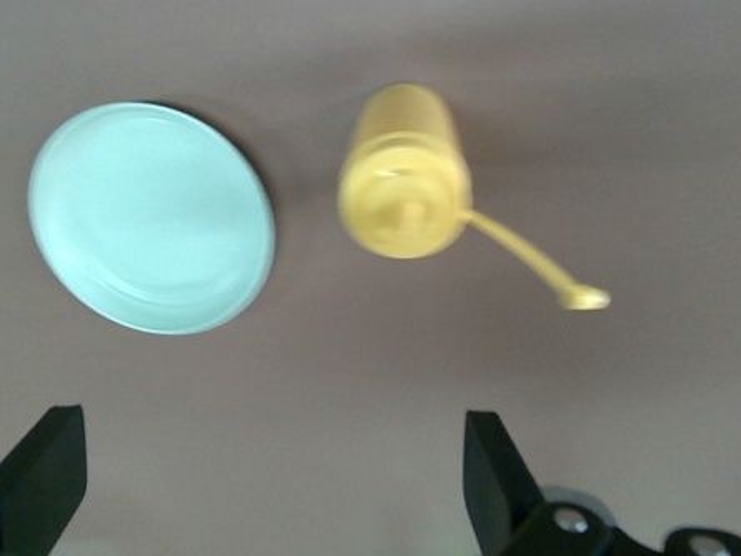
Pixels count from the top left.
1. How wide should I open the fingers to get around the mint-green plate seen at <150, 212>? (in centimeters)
20.3 cm
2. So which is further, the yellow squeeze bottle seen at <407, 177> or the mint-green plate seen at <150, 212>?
the mint-green plate
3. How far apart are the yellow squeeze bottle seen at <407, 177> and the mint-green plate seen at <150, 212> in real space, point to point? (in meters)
0.282 m
